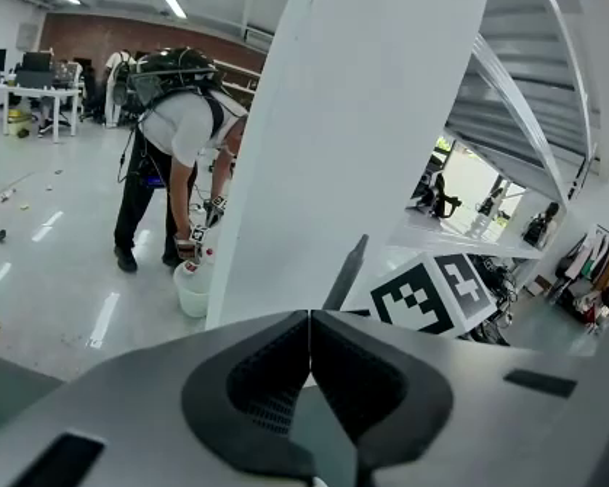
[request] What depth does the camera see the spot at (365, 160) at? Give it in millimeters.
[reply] About 217 mm.
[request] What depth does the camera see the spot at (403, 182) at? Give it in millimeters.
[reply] About 251 mm.
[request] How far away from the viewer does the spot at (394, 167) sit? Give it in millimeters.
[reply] About 234 mm.
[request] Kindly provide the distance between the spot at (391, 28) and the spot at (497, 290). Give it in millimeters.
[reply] About 1724 mm.
